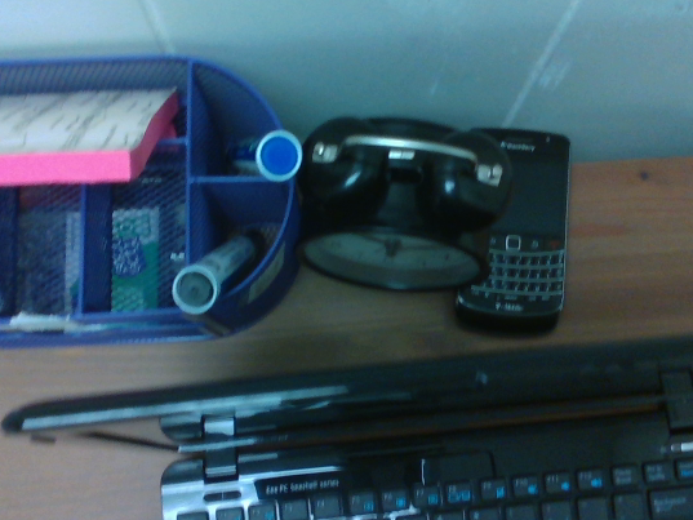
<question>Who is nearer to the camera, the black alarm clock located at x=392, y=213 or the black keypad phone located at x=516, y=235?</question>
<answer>The black alarm clock.</answer>
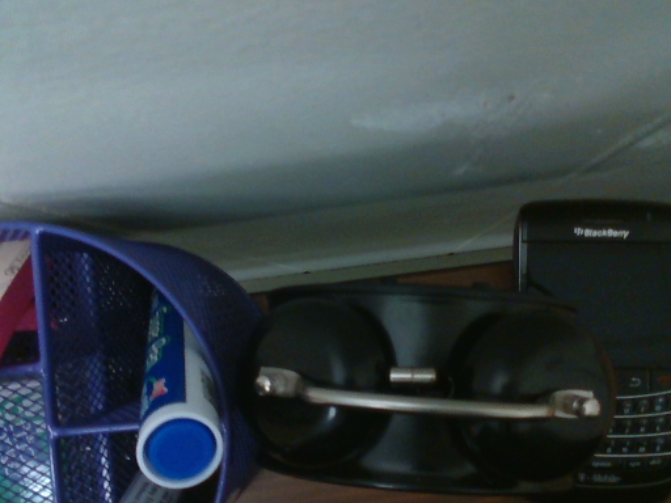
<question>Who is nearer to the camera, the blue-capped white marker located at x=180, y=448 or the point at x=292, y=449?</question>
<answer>The blue-capped white marker located at x=180, y=448.</answer>
